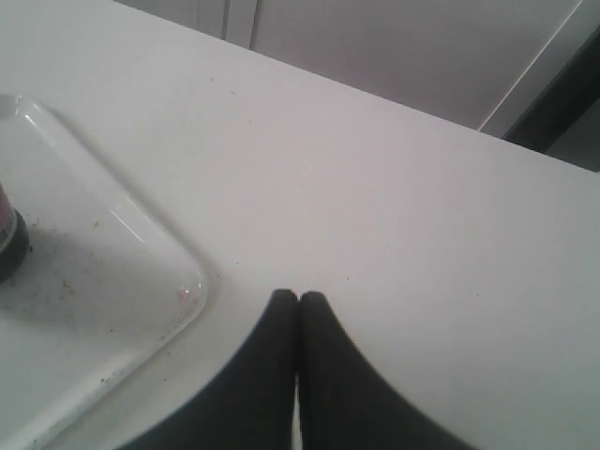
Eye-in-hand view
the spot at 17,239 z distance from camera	30.3 cm
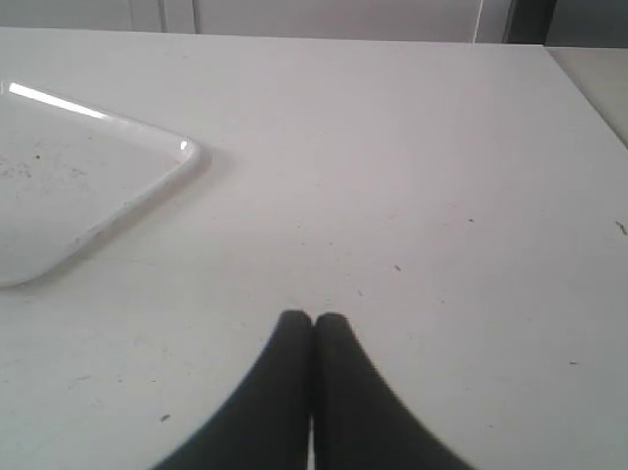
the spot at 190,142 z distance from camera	46.8 cm
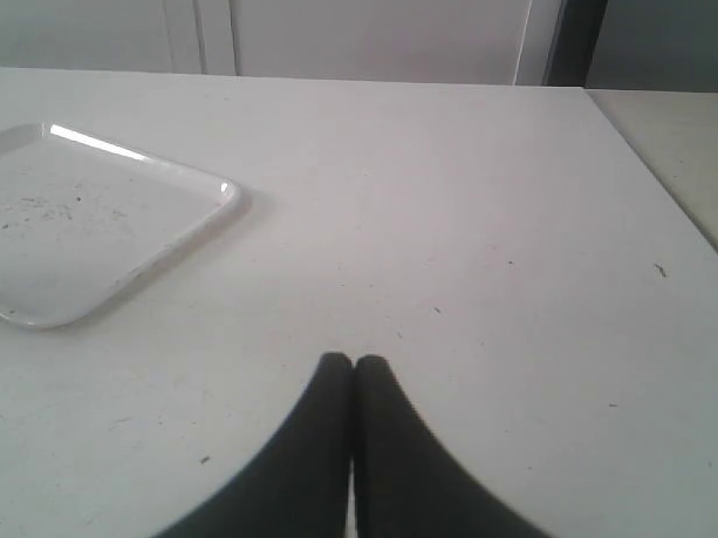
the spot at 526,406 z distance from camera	31.6 cm
